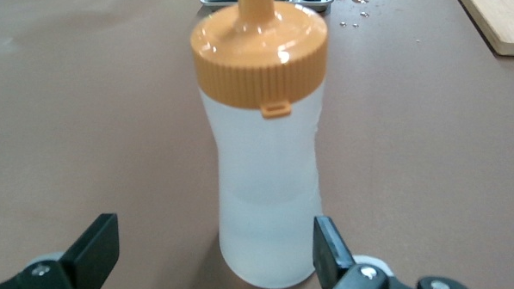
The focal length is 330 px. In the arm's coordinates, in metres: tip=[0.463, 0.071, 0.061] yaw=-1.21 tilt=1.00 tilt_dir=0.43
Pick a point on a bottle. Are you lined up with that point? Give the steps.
Bottle: pixel (263, 152)
Spot straight below the gripper: (235, 278)
Gap right in the image ≈ 0.025 m
Gap up in the image ≈ 0.002 m
Image right, in the arm's axes = (cos(yaw), sin(yaw)) = (cos(-1.21), sin(-1.21)) = (0.353, -0.936)
Image up, in the arm's axes = (-sin(yaw), cos(yaw)) = (0.936, 0.353)
Move = gap right * image right + gap up * image up = 0.025 * (0.353, -0.936) + 0.002 * (0.936, 0.353) = (0.011, -0.023) m
Goal = tip + move = (0.463, 0.071) + (0.011, -0.023) = (0.474, 0.048) m
Length of the move = sqrt(0.011^2 + (-0.023)^2) = 0.025 m
Lined up (within 0.02 m)? 0.025 >= 0.02, so no
